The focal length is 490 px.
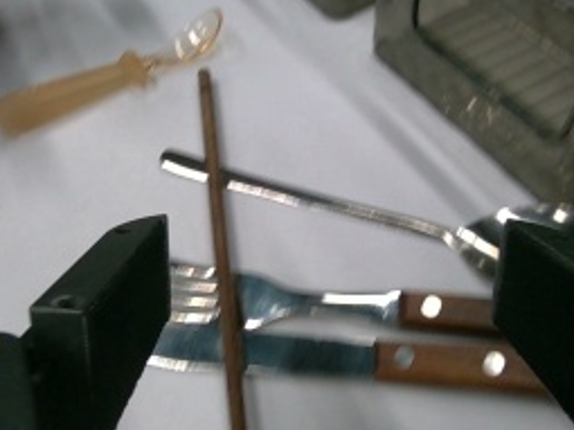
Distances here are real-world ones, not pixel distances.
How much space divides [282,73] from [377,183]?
0.086 m

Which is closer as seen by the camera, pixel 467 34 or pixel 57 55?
pixel 467 34

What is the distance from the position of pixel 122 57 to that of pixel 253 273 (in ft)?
0.479

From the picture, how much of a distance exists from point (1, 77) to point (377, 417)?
10.57 inches

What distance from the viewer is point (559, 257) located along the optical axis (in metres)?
0.082

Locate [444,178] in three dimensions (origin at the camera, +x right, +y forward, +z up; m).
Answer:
(0.066, 0.205, 0.015)

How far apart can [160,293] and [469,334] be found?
4.40 inches

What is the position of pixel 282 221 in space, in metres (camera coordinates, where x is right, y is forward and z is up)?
(-0.002, 0.201, -0.003)

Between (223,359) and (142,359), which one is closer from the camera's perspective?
(142,359)

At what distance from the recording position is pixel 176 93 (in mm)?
252

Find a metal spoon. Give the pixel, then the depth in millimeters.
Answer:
(347,215), 200 millimeters

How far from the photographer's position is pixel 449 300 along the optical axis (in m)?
0.165

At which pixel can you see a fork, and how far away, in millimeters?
(302, 302), 177 millimeters

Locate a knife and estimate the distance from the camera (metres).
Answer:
[325,354], 0.163 metres

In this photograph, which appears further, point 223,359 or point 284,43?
point 284,43

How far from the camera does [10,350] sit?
0.062m

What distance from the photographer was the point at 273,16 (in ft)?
0.928

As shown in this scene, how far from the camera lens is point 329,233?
0.642 feet

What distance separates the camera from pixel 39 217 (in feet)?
0.706

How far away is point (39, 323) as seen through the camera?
65mm

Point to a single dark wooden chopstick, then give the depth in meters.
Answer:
(223, 271), 0.186 meters
